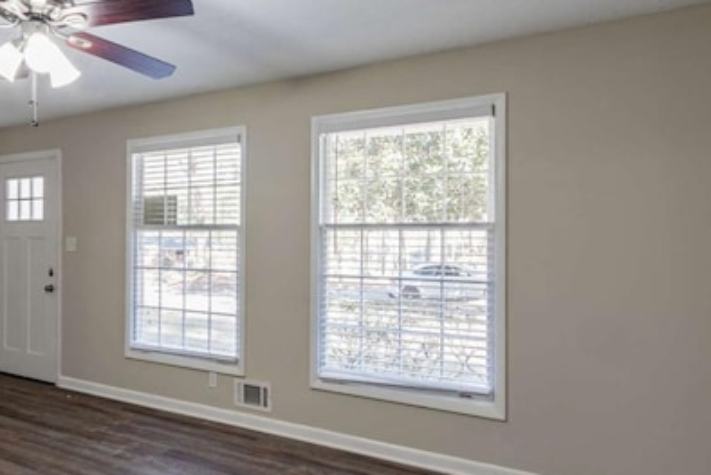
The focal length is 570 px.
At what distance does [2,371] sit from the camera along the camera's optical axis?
504 centimetres

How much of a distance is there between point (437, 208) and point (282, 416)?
1717 mm

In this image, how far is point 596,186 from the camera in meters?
3.06

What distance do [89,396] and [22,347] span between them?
1.06 m

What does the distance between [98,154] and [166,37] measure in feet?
6.73

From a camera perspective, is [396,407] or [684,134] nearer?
[684,134]

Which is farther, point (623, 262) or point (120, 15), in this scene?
point (623, 262)

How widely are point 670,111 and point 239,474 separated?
2862mm

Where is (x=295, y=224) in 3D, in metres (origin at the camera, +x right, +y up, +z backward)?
(-0.41, 0.08, -3.74)

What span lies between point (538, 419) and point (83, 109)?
3975mm

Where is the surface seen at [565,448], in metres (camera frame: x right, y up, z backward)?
(1.04, -1.08, -3.11)

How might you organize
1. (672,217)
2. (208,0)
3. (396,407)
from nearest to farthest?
(208,0) < (672,217) < (396,407)

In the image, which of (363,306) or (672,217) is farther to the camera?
(363,306)

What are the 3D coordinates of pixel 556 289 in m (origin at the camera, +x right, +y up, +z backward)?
(1.01, -0.27, -3.13)

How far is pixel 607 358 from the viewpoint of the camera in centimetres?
304

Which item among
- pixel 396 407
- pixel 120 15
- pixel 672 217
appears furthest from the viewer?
pixel 396 407

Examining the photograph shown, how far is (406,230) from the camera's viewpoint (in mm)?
3439

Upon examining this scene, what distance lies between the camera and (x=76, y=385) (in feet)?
15.1

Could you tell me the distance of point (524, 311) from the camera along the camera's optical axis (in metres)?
3.19

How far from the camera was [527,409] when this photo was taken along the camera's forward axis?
318cm

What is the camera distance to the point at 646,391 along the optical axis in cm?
297

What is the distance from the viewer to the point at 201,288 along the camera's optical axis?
412cm

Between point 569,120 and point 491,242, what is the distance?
732mm
